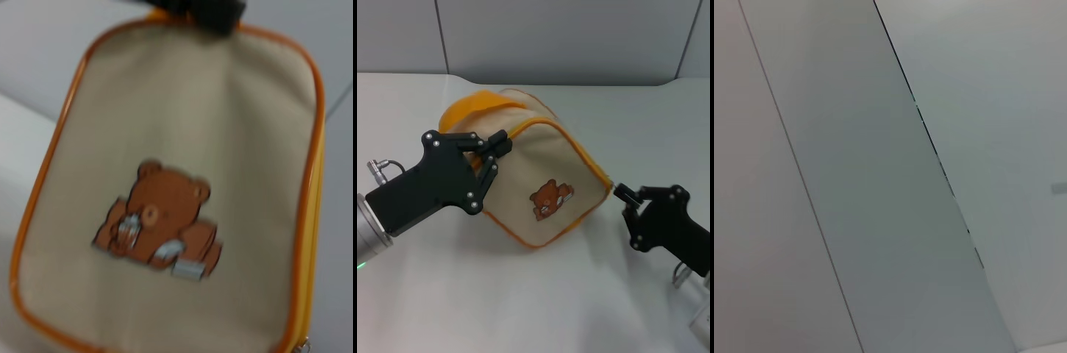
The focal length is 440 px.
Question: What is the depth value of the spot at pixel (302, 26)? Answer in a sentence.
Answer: The range from the camera to the spot at pixel (302, 26) is 0.602 m.

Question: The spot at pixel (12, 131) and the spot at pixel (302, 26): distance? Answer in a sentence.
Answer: The spot at pixel (12, 131) and the spot at pixel (302, 26) are 0.415 m apart.

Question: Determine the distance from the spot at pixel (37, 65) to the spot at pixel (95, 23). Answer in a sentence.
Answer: A straight line from the spot at pixel (37, 65) to the spot at pixel (95, 23) would be 0.121 m long.

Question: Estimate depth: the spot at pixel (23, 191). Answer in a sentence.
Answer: The spot at pixel (23, 191) has a depth from the camera of 0.458 m.

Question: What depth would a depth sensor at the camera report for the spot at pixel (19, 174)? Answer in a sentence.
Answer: In this image, the depth of the spot at pixel (19, 174) is roughly 0.486 m.

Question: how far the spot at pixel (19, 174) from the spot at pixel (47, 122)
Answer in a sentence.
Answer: The direct distance between the spot at pixel (19, 174) and the spot at pixel (47, 122) works out to 0.306 m.

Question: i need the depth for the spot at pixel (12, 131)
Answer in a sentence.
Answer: Along the camera's viewing axis, the spot at pixel (12, 131) is 0.607 m out.

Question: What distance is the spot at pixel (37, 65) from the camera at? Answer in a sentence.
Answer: The distance from the camera to the spot at pixel (37, 65) comes out to 0.747 m.

